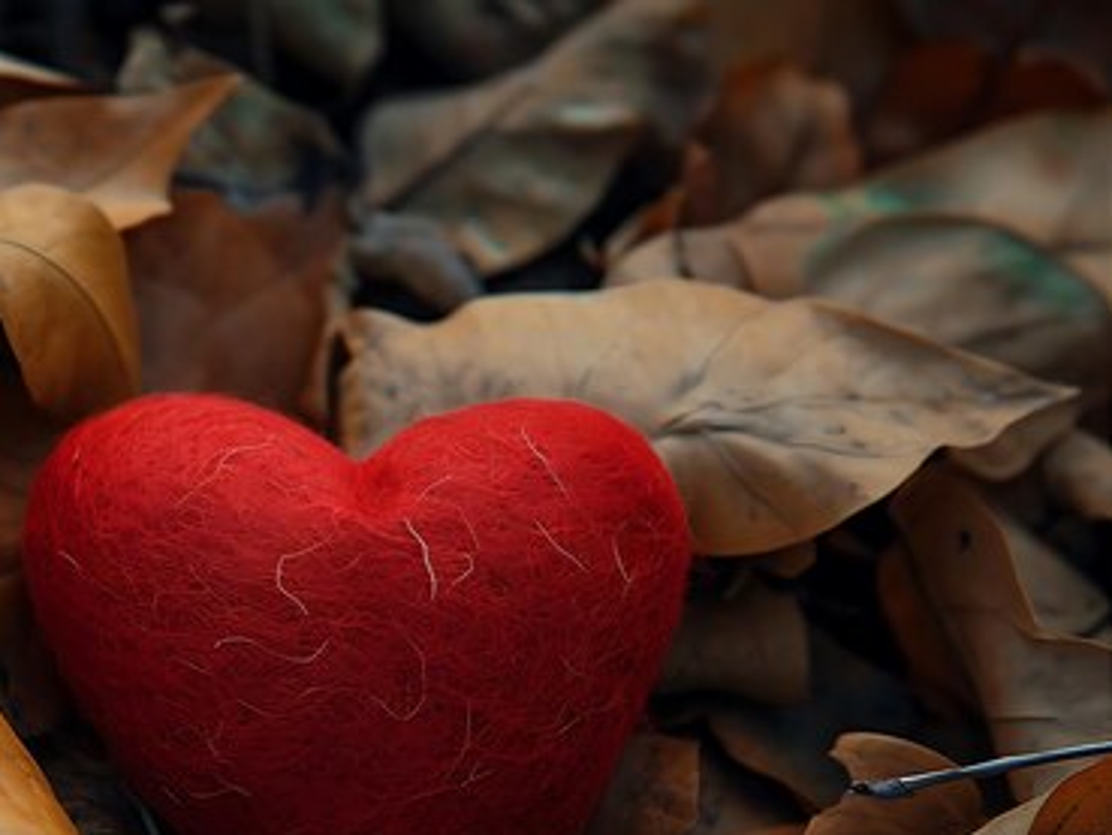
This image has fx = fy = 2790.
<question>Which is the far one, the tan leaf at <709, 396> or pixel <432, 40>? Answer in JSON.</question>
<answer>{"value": "pixel <432, 40>"}</answer>
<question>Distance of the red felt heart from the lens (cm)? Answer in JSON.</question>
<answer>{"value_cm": 28.0}</answer>
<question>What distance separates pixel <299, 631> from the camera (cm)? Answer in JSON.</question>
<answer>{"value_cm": 28.0}</answer>
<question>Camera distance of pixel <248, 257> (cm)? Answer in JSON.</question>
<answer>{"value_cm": 33.9}</answer>
